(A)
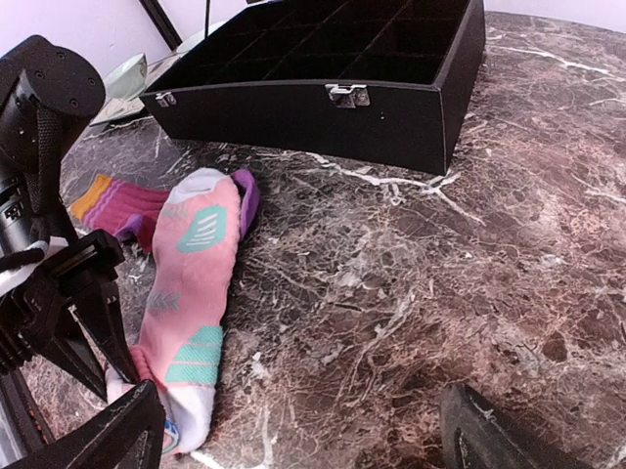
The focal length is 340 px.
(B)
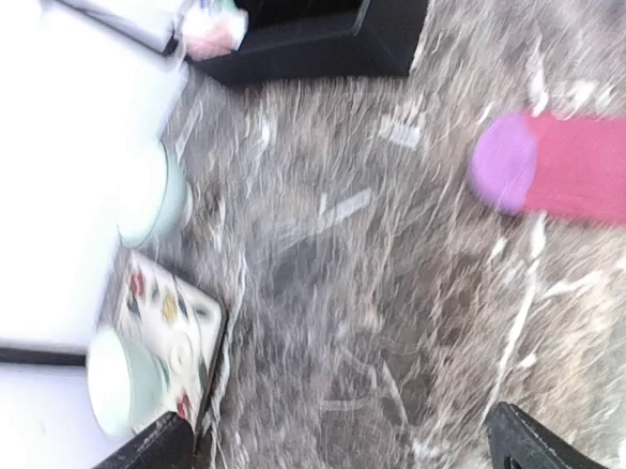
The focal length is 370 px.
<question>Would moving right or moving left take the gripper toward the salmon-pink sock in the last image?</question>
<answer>right</answer>
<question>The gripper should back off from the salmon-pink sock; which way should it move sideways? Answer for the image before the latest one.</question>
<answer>right</answer>
